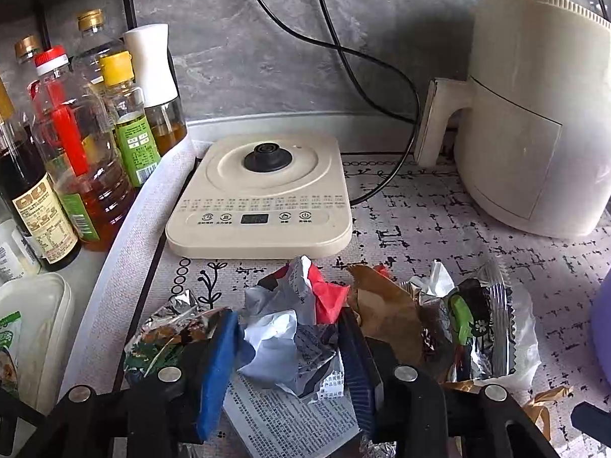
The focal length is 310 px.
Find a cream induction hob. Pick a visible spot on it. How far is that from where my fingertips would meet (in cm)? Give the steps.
Where the fingertips would meet: at (284, 319), depth ~ 13.1 cm
Cream induction hob: at (261, 198), depth ~ 30.1 cm
Ahead = object depth - fingertip depth = 30.1 - 13.1 = 17.0 cm
Right of the fingertips ~ -2.3 cm
Down from the fingertips ~ -7.4 cm
Distance = sqrt(ahead**2 + right**2 + down**2) = sqrt(17.0**2 + (-2.3)**2 + (-7.4)**2) = 18.7 cm
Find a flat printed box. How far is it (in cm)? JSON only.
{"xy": [291, 420], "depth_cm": 15.0}
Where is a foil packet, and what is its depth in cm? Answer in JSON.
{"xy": [483, 324], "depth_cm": 11.5}
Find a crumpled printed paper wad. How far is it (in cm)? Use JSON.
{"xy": [294, 344], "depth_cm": 11.6}
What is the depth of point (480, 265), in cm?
25.0
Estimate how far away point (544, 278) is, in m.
0.227
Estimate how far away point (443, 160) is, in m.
0.397
